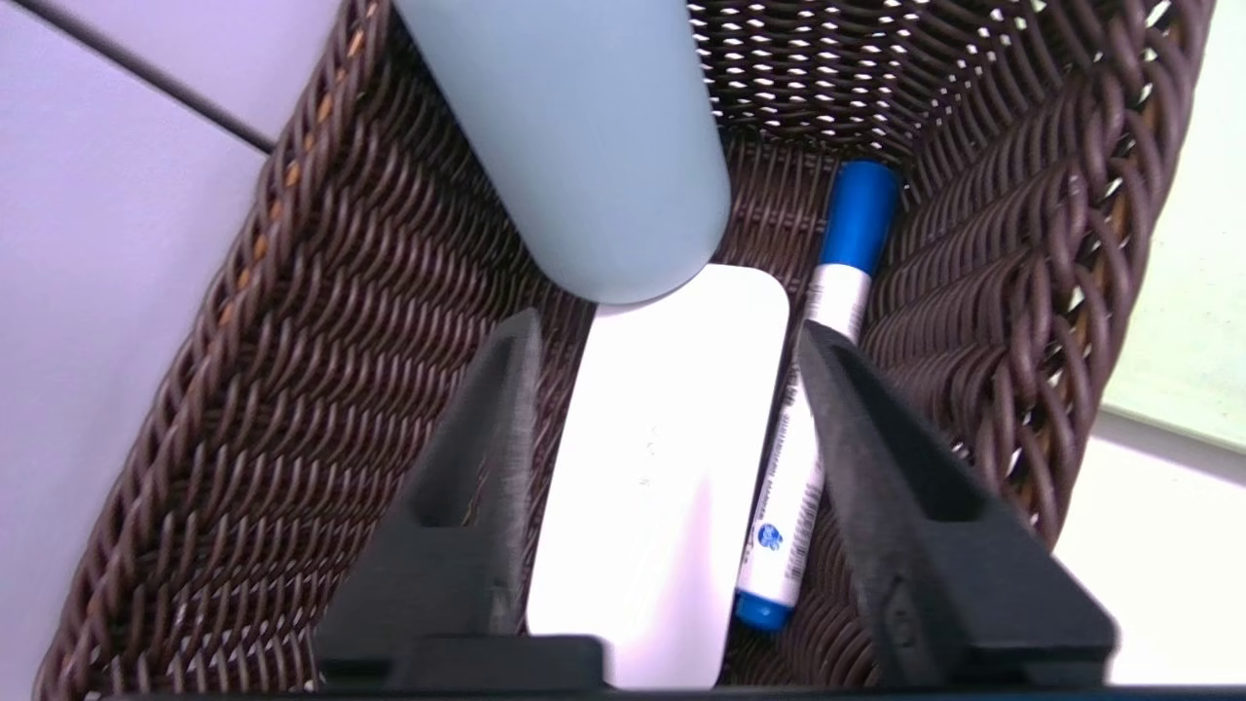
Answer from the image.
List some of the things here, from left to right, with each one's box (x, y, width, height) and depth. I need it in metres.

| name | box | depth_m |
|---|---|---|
| brown wicker basket | [35, 0, 1177, 699] | 0.141 |
| gray cup | [396, 0, 334, 304] | 0.157 |
| blue whiteboard marker | [735, 161, 163, 470] | 0.200 |
| pale green board | [1105, 0, 141, 452] | 0.190 |

